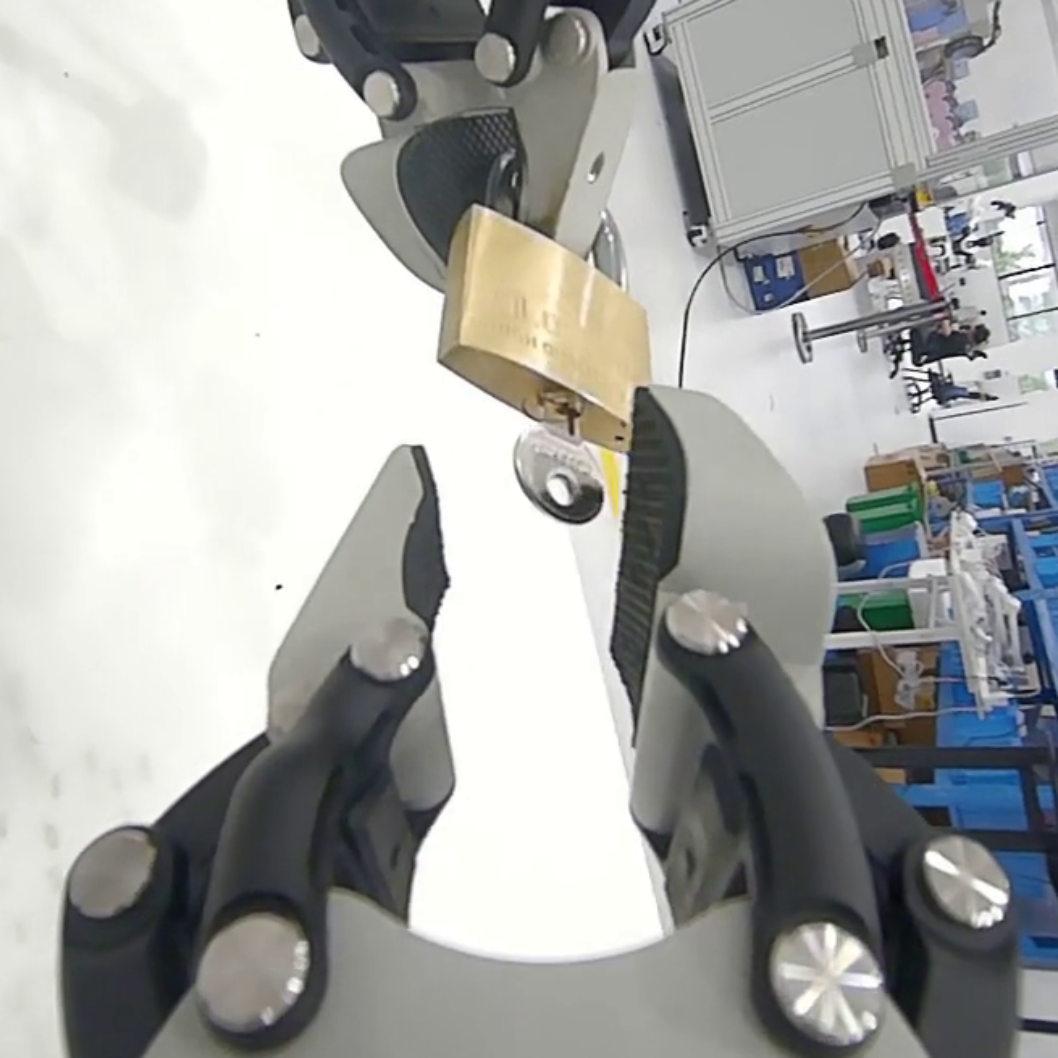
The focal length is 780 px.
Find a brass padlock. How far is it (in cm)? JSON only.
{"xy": [541, 331], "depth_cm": 14.0}
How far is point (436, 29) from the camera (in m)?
0.15
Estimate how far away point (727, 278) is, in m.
3.74
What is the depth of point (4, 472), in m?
0.24
